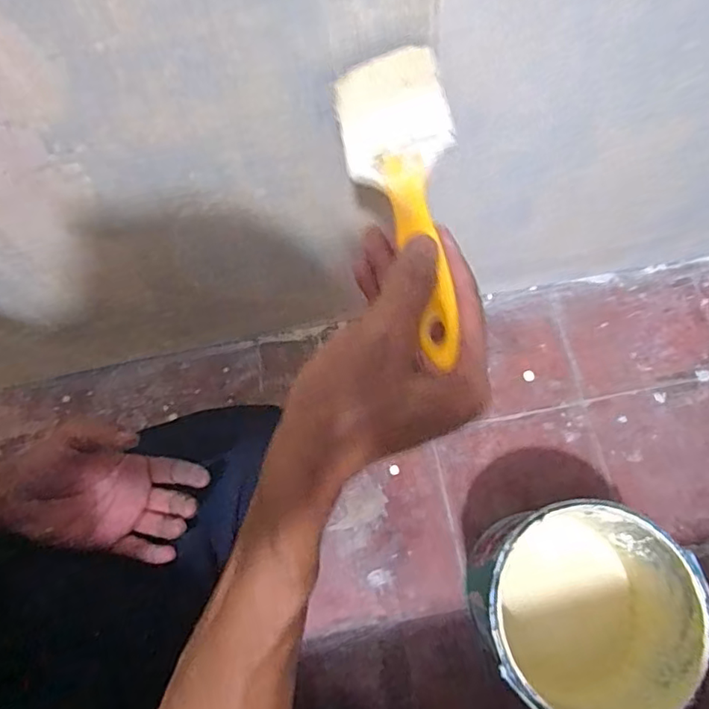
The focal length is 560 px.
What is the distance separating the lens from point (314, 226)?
521 mm

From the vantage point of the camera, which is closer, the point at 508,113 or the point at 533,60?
the point at 533,60

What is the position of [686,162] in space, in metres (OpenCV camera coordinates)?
(0.322, -0.186, 0.526)

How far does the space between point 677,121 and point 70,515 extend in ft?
1.970

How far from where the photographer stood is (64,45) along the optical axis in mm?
311

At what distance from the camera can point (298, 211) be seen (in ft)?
1.628

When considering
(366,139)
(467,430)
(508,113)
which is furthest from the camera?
(467,430)

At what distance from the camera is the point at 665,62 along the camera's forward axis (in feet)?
1.310

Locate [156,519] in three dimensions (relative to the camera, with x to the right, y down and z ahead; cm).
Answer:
(-16.4, 13.6, 47.5)

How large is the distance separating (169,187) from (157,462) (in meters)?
0.227

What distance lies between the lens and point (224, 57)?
13.14 inches

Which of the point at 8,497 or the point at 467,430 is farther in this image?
the point at 467,430

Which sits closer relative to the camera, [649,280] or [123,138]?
[123,138]

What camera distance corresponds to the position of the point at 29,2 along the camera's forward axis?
28.5cm

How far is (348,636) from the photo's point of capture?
64.4 centimetres

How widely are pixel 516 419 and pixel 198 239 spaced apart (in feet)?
1.438

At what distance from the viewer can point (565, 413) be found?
701 mm

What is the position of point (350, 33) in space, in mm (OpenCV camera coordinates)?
(-2, -195, 334)

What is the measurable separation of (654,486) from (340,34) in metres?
0.608

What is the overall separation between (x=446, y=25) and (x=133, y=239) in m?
0.312

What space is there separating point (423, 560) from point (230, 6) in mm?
582

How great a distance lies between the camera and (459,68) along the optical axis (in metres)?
0.376

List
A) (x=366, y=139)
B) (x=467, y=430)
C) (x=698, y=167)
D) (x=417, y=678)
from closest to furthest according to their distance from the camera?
(x=366, y=139) < (x=698, y=167) < (x=417, y=678) < (x=467, y=430)
